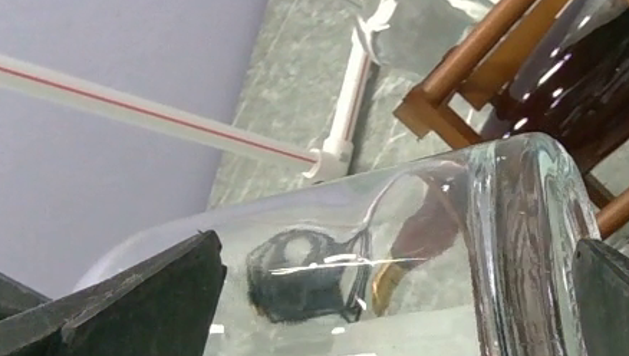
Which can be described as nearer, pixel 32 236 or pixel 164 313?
pixel 164 313

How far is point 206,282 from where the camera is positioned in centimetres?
14.3

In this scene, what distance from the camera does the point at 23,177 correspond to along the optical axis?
2.954 ft

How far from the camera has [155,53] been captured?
0.967m

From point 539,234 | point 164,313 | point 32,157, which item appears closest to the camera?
point 164,313

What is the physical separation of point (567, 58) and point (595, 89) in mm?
21

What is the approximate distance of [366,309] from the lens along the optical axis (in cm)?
16.8

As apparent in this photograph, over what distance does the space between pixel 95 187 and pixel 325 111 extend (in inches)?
14.41

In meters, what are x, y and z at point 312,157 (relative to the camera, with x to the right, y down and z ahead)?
(0.000, -0.023, 0.697)

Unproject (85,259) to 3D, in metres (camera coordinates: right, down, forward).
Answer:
(-0.320, 0.115, 0.954)

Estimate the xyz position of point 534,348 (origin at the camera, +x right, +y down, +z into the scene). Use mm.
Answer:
(50, 39, 137)

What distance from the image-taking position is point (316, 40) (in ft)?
2.841

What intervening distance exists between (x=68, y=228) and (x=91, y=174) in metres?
0.081

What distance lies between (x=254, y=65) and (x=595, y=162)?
737 mm

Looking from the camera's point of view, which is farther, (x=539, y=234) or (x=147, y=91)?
(x=147, y=91)

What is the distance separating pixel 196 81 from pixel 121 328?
3.039ft

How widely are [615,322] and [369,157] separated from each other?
0.601 meters

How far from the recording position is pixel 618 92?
0.294 meters

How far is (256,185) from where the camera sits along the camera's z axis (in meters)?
0.903

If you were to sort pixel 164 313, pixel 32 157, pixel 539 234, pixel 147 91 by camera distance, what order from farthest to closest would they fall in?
pixel 147 91 → pixel 32 157 → pixel 539 234 → pixel 164 313

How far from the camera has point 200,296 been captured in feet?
0.456

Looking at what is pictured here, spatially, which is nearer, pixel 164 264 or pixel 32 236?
pixel 164 264

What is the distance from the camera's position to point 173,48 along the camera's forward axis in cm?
97.9
